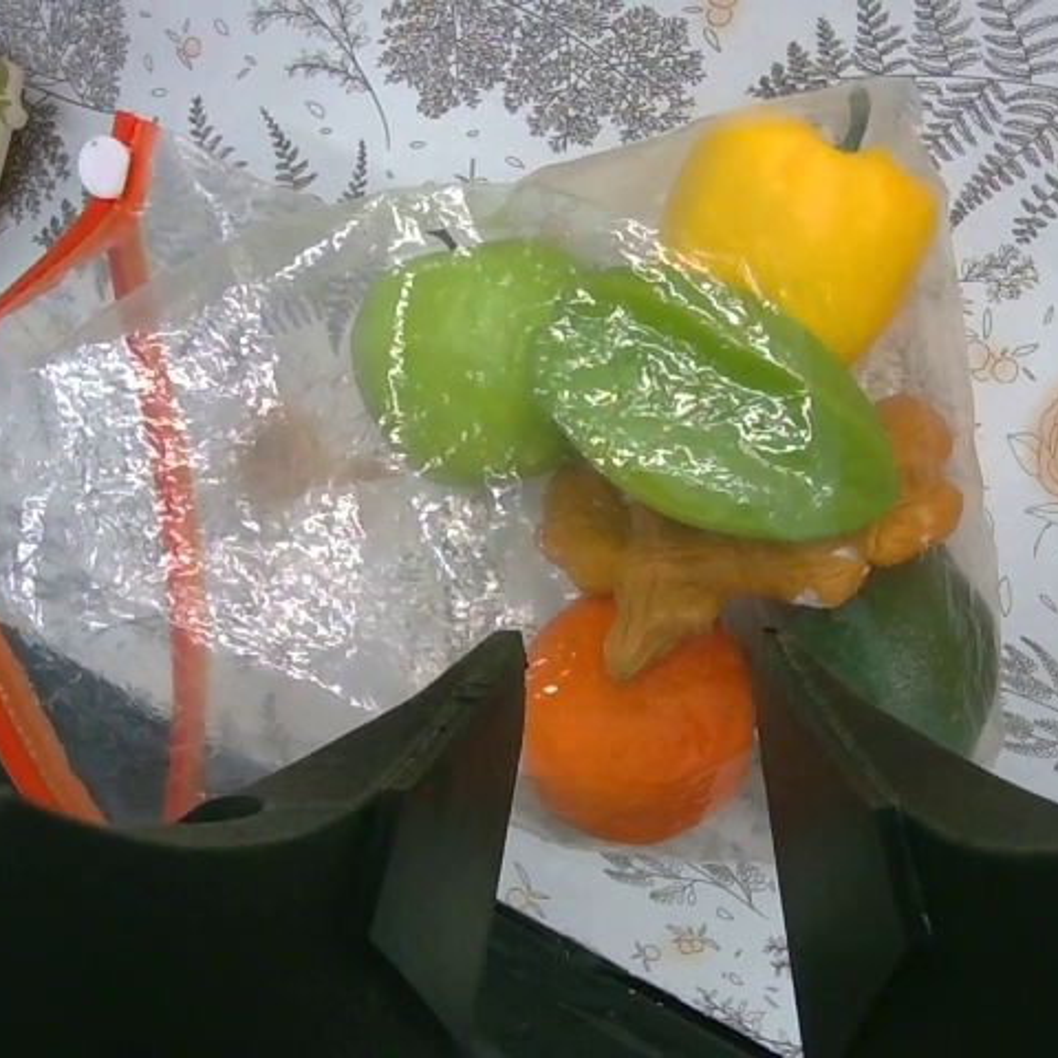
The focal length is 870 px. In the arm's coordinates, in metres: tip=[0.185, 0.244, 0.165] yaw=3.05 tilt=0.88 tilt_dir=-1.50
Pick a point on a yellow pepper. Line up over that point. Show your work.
Yellow pepper: at (805, 221)
Spot straight below the gripper: (702, 609)
Offset right in the picture ≈ 0.027 m
Offset up in the picture ≈ 0.099 m
Picture right, in the arm's axes = (cos(yaw), sin(yaw)) = (cos(3.05), sin(3.05)) = (-0.996, 0.091)
Picture up, in the arm's axes = (-sin(yaw), cos(yaw)) = (-0.091, -0.996)
Move = offset right · picture right + offset up · picture up = 0.027 · (-0.996, 0.091) + 0.099 · (-0.091, -0.996) = (-0.036, -0.096) m
Target = tip + move = (0.185, 0.244) + (-0.036, -0.096) = (0.149, 0.148) m
Distance to move = √((-0.036)² + (-0.096)²) = 0.103 m
Lined up before moving (within 0.02 m)? 0.103 ≥ 0.02, so no
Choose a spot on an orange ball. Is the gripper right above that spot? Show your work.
Orange ball: at (633, 759)
Spot straight below the gripper: (702, 609)
Offset right in the picture ≈ -0.018 m
Offset up in the picture ≈ -0.039 m
Picture right, in the arm's axes = (cos(yaw), sin(yaw)) = (cos(3.05), sin(3.05)) = (-0.996, 0.091)
Picture up, in the arm's axes = (-sin(yaw), cos(yaw)) = (-0.091, -0.996)
Move = offset right · picture right + offset up · picture up = -0.018 · (-0.996, 0.091) + (-0.039) · (-0.091, -0.996) = (0.021, 0.037) m
Target = tip + move = (0.185, 0.244) + (0.021, 0.037) = (0.206, 0.281) m
Distance to move = √(0.021² + 0.037²) = 0.043 m
Lined up (within 0.02 m)? 0.043 ≥ 0.02, so no
